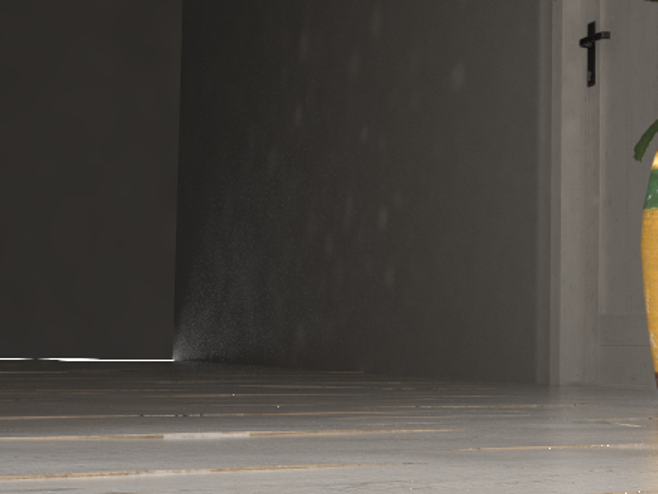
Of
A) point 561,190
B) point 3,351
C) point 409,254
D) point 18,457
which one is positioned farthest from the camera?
point 3,351

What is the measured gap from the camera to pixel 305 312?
245 inches

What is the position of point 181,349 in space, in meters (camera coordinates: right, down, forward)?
(-0.89, 0.63, 8.14)

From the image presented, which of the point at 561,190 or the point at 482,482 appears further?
the point at 561,190

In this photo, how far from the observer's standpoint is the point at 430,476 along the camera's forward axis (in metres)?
1.32

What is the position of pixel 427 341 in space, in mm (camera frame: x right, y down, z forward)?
(375, 357, 4993)

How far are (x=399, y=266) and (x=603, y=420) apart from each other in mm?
3003

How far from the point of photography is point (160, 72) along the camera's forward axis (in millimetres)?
8412

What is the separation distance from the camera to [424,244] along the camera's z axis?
5.05 m

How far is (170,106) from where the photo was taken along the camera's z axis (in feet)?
27.7

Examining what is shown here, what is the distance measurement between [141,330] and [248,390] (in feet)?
16.0

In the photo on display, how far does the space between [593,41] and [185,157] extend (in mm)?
4460

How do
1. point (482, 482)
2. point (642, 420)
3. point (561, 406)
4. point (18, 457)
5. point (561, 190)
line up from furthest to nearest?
point (561, 190), point (561, 406), point (642, 420), point (18, 457), point (482, 482)

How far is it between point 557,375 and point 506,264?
17.8 inches

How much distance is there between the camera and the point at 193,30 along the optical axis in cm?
820

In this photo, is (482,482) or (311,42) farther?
(311,42)

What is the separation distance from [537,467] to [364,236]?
165 inches

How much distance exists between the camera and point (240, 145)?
23.7 feet

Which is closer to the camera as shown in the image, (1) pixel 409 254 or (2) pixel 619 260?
(2) pixel 619 260

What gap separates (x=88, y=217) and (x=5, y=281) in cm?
62

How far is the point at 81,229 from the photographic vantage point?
26.8 feet

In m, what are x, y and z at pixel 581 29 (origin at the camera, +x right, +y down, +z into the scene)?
(0.83, -0.72, 4.28)

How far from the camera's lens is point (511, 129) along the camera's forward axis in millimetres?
4462
